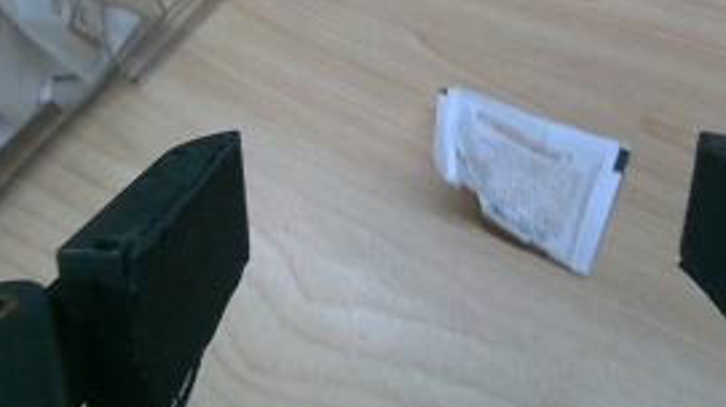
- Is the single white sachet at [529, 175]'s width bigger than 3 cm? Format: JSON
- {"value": true}
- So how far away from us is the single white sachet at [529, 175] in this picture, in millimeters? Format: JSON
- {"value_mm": 190}
